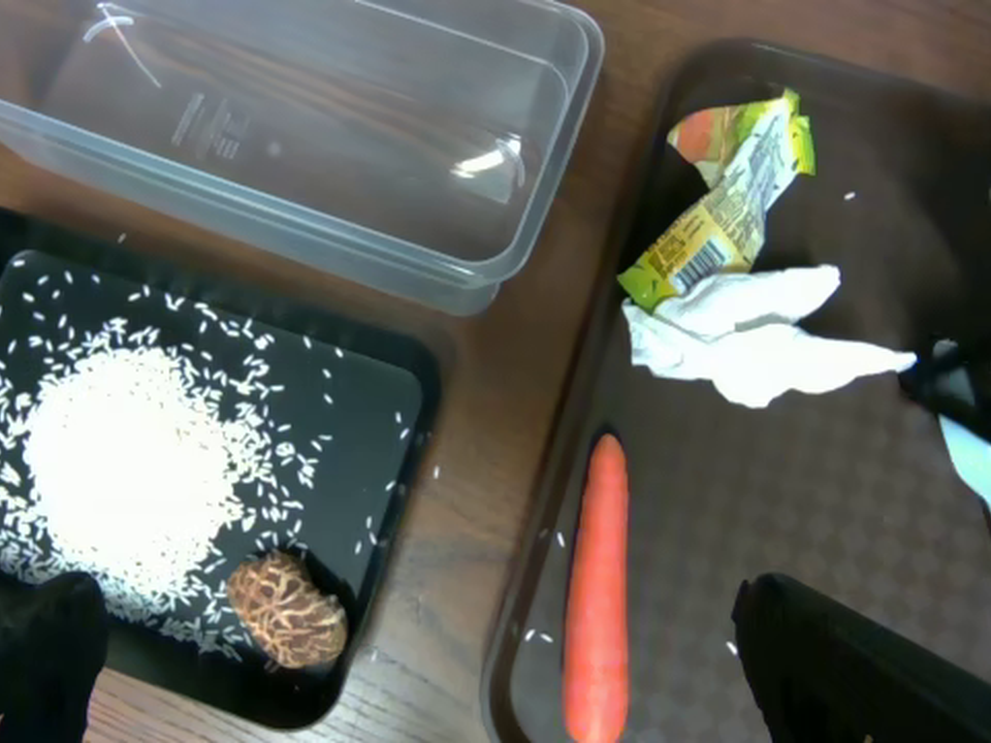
Find the gripper displacement, left-right and up-down in the camera view, that aligns it with the black tray at pixel [285, 700]. Measure in mm. Roughly is fine.

left: 67, then down: 211

How far left or right should I steer the arm to line up with the white tissue in mm? Roughly is fine.

right: 144

The carrot sideways from the fingers: how far in mm? Roughly is fine.

right: 81

the depth at the white tissue in mm? Roughly is fine. Number only.

326

In the direction the fingers point, how far is the carrot ahead of the jaws in mm? Roughly is fine. Number only.

167

Determine the axial distance between the fingertips and the black tray at pixel [285, 700]. Measure in mm. Roughly is fine. Number only.

148

